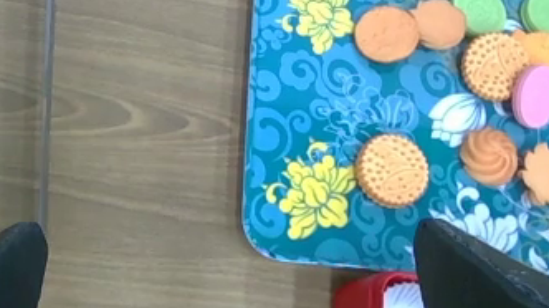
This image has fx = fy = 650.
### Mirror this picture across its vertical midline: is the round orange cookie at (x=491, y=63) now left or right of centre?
Left

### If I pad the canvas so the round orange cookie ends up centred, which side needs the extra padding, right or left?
Right

